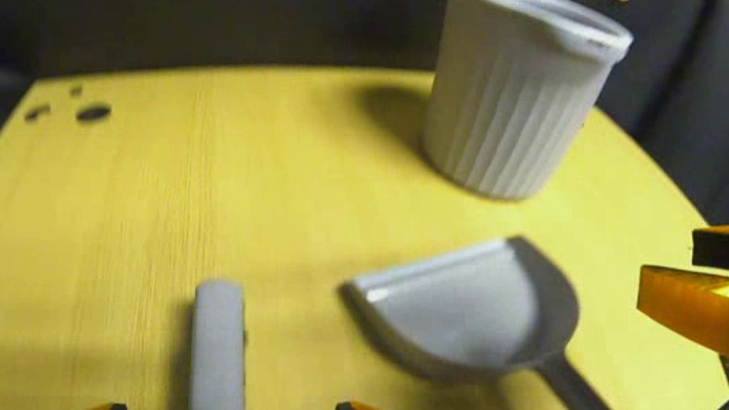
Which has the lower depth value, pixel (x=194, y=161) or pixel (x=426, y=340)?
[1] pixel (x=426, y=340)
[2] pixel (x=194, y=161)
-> 1
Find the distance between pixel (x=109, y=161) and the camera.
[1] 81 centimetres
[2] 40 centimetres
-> 2
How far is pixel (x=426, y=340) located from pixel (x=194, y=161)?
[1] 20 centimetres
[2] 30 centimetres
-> 2
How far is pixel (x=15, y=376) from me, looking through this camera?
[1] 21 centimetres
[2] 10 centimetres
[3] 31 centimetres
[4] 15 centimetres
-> 1
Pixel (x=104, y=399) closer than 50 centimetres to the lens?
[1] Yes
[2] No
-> 1
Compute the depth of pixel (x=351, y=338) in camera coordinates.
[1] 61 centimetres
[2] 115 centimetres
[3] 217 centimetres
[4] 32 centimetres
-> 4
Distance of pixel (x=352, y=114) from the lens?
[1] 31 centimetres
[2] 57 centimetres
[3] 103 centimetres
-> 2
